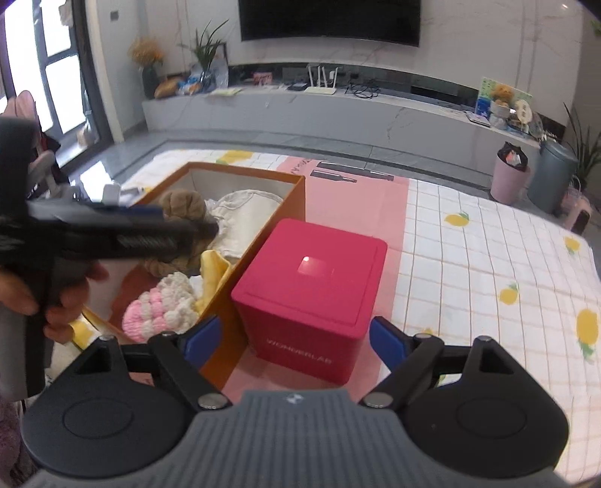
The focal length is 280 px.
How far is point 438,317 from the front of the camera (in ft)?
1.078

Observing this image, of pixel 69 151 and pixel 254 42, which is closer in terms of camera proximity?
pixel 254 42

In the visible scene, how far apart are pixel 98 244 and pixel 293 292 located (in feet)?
0.491

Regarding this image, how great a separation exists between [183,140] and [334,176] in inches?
67.46

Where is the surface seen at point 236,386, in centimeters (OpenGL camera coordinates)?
(-6.6, -14.6, -27.7)

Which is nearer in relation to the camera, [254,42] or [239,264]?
[239,264]

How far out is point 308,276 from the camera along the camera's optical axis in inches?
9.34

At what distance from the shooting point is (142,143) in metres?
1.925

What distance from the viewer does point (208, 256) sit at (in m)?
0.296

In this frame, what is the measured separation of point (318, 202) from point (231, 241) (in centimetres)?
22.4

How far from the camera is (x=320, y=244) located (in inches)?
10.40

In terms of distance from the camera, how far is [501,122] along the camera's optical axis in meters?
1.209

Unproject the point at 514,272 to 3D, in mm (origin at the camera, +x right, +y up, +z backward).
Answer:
(362, -33, -366)

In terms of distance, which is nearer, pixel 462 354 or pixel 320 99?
pixel 462 354

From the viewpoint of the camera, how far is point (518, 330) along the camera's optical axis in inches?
11.61

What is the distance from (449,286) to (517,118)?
5.349 ft

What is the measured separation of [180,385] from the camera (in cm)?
6.1
